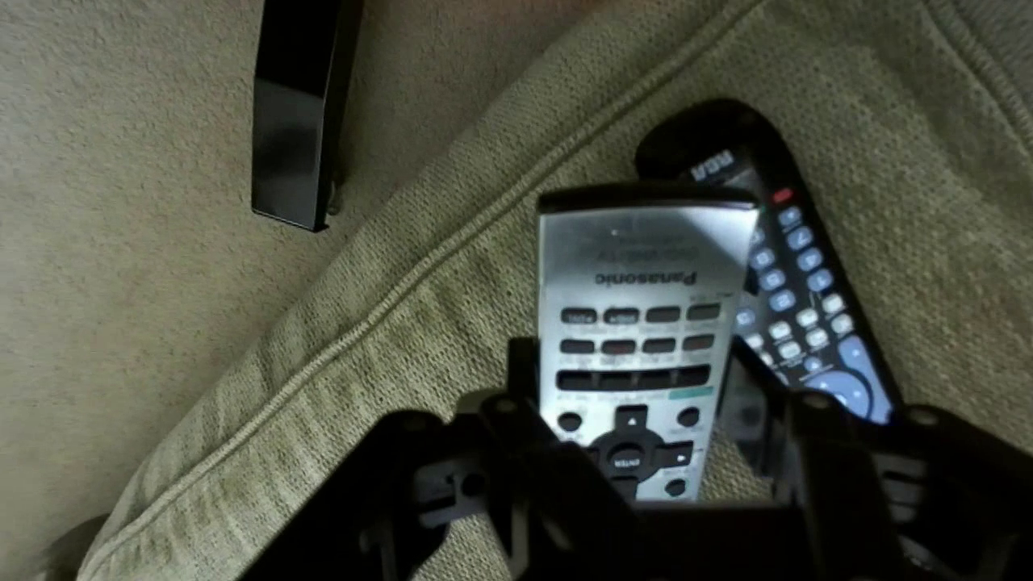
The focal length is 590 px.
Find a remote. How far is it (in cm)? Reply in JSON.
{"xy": [643, 243], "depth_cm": 13.5}
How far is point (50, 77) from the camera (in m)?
0.736
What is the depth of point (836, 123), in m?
0.218
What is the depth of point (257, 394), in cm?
31.8
